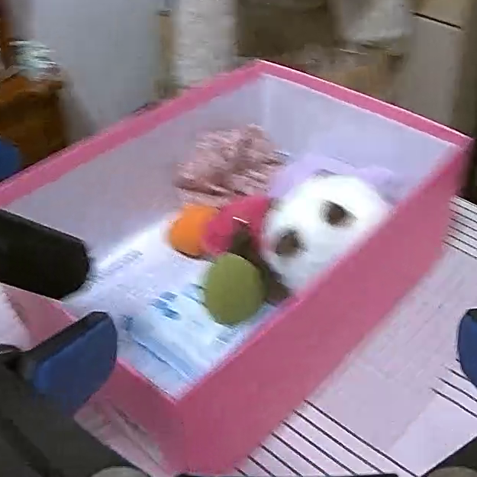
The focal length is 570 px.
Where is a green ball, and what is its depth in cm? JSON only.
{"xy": [232, 282], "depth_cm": 35.4}
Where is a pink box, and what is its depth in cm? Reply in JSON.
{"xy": [104, 189], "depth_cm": 40.7}
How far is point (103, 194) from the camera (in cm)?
40.7
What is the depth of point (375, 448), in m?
0.312
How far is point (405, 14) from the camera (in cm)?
127.7
